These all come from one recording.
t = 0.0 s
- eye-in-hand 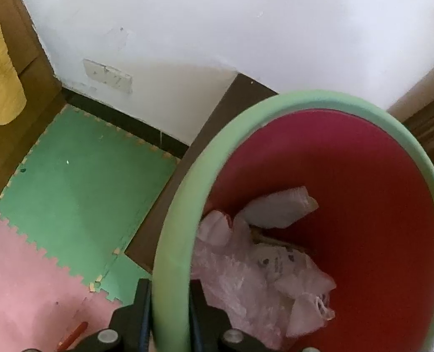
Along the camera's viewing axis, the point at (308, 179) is 24.9 centimeters out.
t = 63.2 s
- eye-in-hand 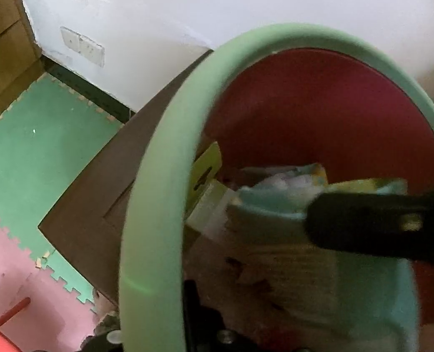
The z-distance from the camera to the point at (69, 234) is 25.2 centimeters.
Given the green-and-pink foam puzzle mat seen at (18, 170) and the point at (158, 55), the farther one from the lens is the green-and-pink foam puzzle mat seen at (18, 170).
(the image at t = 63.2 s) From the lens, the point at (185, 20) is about 38.4 centimeters away.
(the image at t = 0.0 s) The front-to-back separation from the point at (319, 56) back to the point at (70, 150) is 51.8 centimeters.
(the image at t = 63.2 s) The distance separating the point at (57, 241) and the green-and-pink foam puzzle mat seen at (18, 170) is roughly 65.6 centimeters.
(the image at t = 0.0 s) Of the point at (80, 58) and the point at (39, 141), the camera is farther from the point at (39, 141).
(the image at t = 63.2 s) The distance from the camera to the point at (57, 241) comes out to 24.6 centimeters.
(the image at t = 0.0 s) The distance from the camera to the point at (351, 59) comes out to 33.9 centimeters.
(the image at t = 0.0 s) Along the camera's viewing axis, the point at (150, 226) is 34.9 centimeters out.
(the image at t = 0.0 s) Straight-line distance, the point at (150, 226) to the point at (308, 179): 22.2 centimeters.
